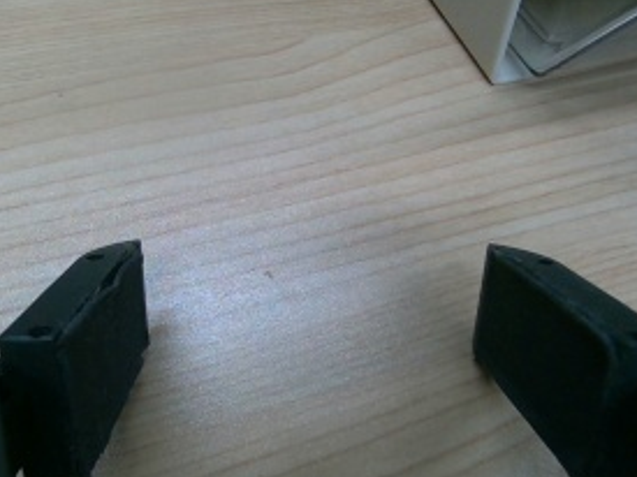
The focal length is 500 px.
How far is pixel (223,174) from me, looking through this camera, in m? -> 0.127
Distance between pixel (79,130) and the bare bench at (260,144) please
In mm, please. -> 49
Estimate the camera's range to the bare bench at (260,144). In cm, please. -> 13.3
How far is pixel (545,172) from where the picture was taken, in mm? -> 138
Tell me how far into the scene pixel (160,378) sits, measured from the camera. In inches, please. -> 3.9
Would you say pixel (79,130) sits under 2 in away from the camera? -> No.
